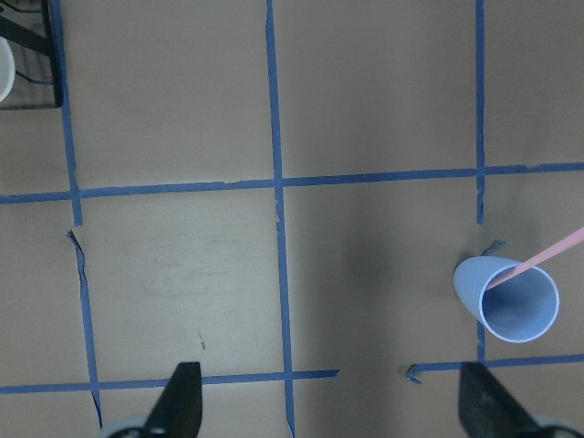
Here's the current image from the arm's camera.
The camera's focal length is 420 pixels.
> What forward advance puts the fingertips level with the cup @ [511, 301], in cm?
Around 31.5 cm.
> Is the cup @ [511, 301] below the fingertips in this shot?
No.
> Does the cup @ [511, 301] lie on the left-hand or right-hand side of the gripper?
Right.
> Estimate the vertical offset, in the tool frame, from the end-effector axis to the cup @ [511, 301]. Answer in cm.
Down 7.0 cm.
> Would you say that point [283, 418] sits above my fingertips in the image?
No.
